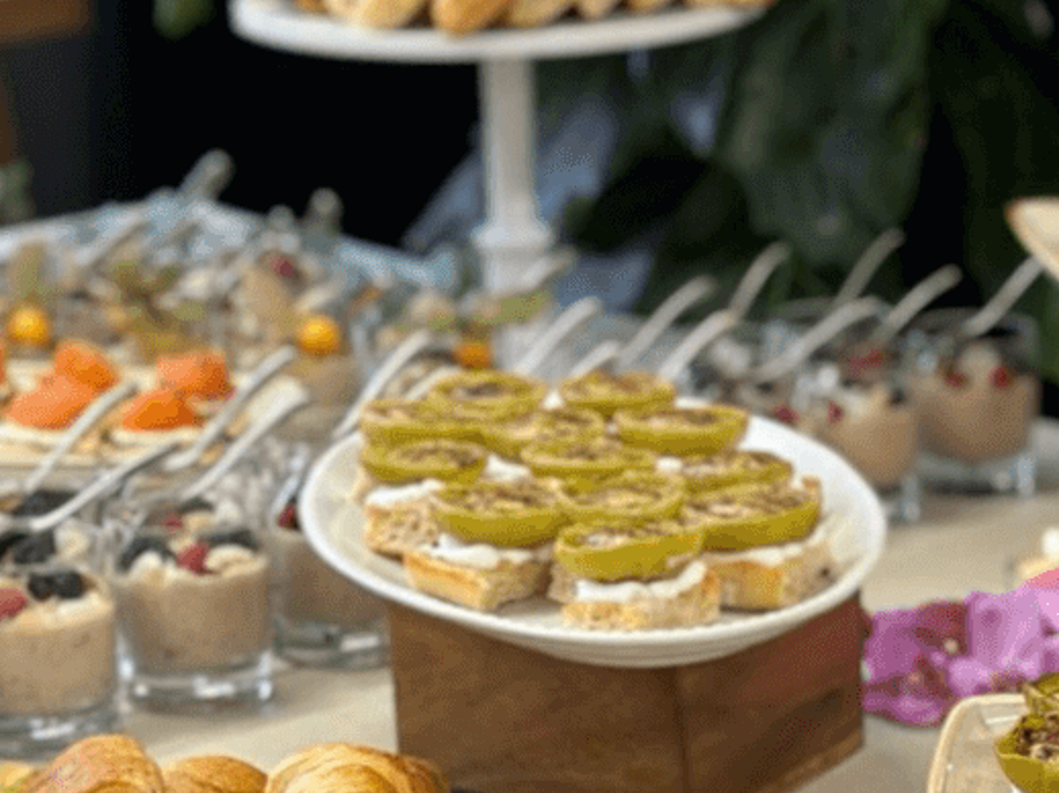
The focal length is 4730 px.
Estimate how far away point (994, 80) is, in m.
3.145
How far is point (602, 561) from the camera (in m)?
1.730
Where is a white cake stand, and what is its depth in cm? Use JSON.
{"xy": [499, 92], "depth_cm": 240.6}
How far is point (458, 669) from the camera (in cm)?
181.7
